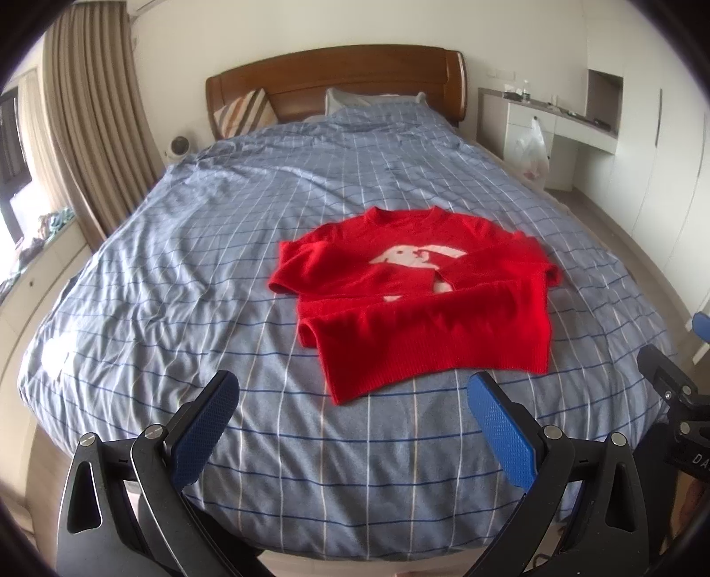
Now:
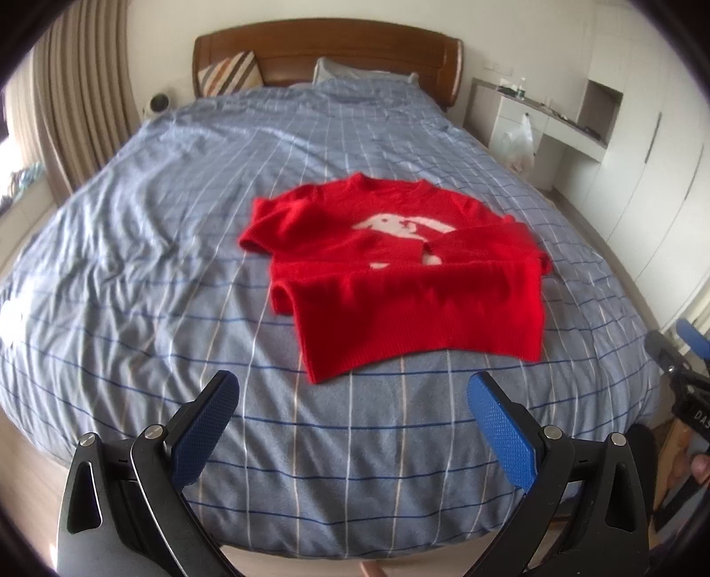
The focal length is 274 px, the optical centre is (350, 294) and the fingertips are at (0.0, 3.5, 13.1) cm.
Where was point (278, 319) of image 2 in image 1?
[305, 351]
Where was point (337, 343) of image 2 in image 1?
[356, 369]
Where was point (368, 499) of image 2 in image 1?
[387, 504]
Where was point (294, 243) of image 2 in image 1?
[317, 282]
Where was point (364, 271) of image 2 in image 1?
[379, 304]
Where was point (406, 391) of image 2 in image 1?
[417, 408]
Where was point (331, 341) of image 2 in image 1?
[350, 368]
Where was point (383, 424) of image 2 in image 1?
[397, 437]
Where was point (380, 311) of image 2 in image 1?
[393, 339]
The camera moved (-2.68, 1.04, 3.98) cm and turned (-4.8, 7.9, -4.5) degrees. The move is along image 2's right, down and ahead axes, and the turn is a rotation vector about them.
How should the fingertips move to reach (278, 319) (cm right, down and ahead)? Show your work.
Match in image 1: (305, 351)
Lens distortion: too large to triangulate
Estimated depth ~ 28.2 cm
Right of the camera ~ -7.7 cm
Down from the camera ~ 2.7 cm
From the fingertips = (right, down, depth) - fingertips = (-7.7, 2.7, 28.2) - (0.0, 3.5, 13.1) = (-7.7, -0.8, 15.1) cm
Would the fingertips close on that exact spot? no
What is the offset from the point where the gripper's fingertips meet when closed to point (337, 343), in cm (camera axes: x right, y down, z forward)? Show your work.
Match in image 1: (356, 369)
Lens distortion: small
With the camera's turn undone = (356, 369) rotated by (4.8, -7.9, 4.5) degrees = (313, 344)
Shift in x = 313 - 337 = -24 px
Pixels from centre = 313 - 350 = -37 px
Depth = (focal length * move right - pixels from centre * move ahead) / shift = (274 * (-2.68) - (-37) * 3.98) / (-24) = (-734.32 - (-147.26)) / (-24) = -587.06 / (-24) = 24.5 cm
Right of the camera ~ -1.3 cm
Down from the camera ~ 4.5 cm
From the fingertips = (right, down, depth) - fingertips = (-1.3, 4.5, 24.5) - (0.0, 3.5, 13.1) = (-1.3, 1.0, 11.4) cm
Would the fingertips close on that exact spot? no
